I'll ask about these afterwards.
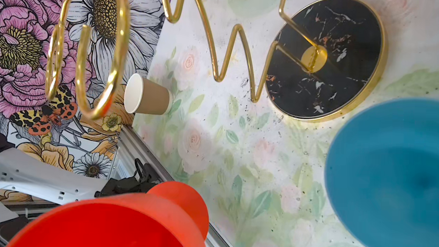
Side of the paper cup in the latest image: left.
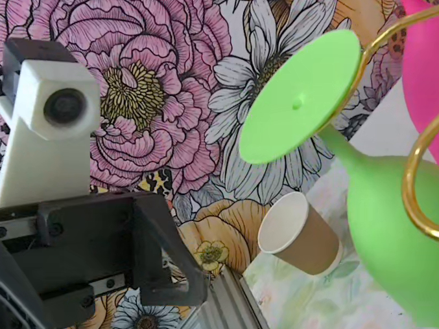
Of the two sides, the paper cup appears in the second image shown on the right.
